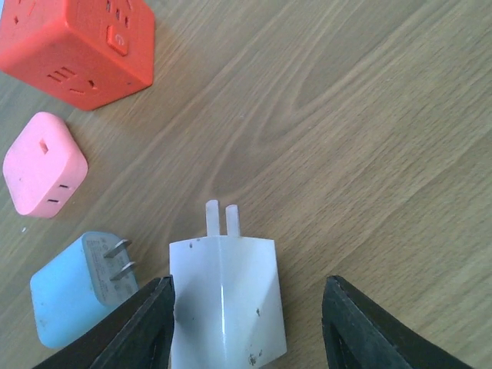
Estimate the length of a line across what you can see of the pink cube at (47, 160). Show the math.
True size ≈ 6.0 cm
Edge pixels: (14, 205), (69, 132)
Size in the image = sqrt((69 - 14)^2 + (205 - 132)^2) = 91 px
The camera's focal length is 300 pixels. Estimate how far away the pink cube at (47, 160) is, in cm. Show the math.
Depth = focal length * true size / size in the image = 300 * 6.0 / 91 = 19.8 cm
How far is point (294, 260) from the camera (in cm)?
12.5
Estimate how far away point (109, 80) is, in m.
0.175
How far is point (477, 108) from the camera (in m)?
0.108
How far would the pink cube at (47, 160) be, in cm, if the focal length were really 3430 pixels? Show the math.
Depth = focal length * true size / size in the image = 3430 * 6.0 / 91 = 226.2 cm
